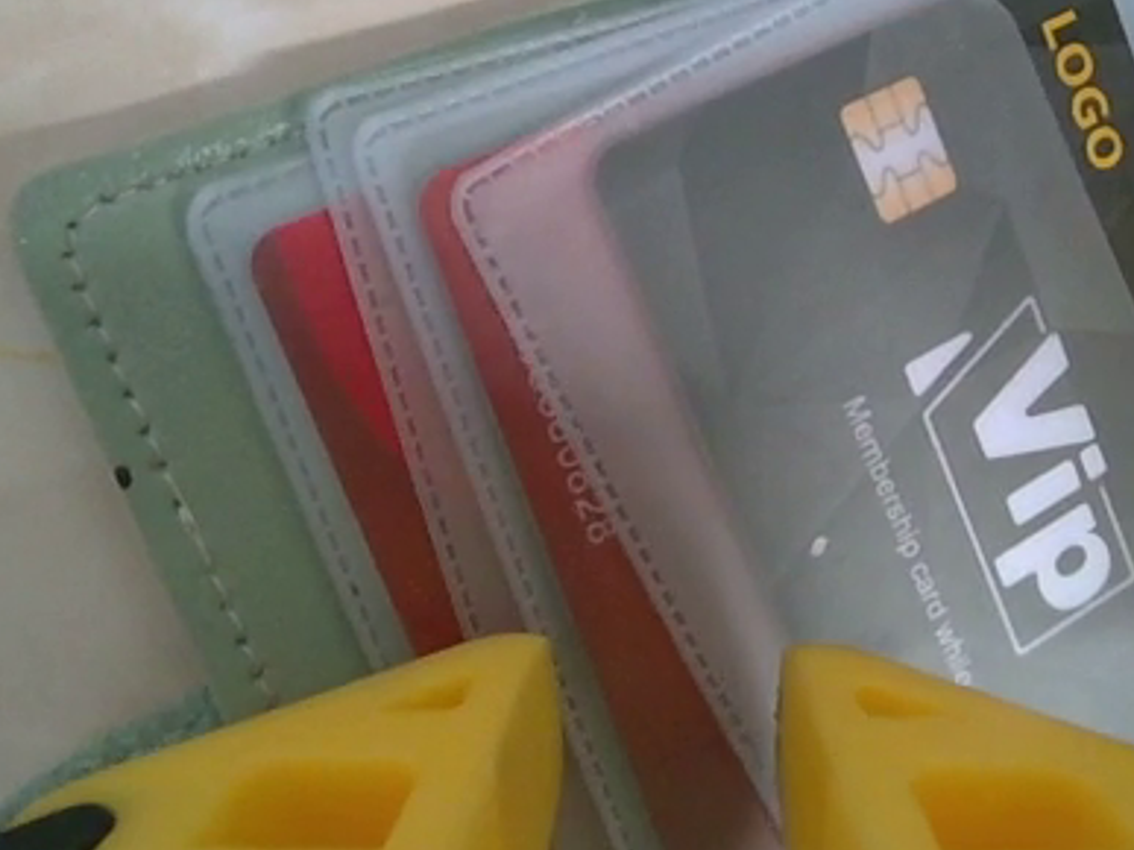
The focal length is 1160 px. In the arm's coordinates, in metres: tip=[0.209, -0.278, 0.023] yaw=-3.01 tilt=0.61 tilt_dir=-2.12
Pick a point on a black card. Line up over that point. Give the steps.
Black card: at (997, 294)
Where the gripper would land: (649, 682)
Error right in the image ~ 0.035 m
Error up in the image ~ 0.033 m
Image right, in the arm's axes = (cos(yaw), sin(yaw)) = (cos(-3.01), sin(-3.01)) = (-0.991, -0.131)
Image up, in the arm's axes = (-sin(yaw), cos(yaw)) = (0.131, -0.991)
Move = error right * image right + error up * image up = 0.035 * (-0.991, -0.131) + 0.033 * (0.131, -0.991) = (-0.030, -0.037) m
Goal = tip + move = (0.209, -0.278) + (-0.030, -0.037) = (0.179, -0.315) m
Distance to move = sqrt((-0.030)**2 + (-0.037)**2) = 0.048 m
Lined up before the move (within 0.02 m)? 0.048 >= 0.02, so no
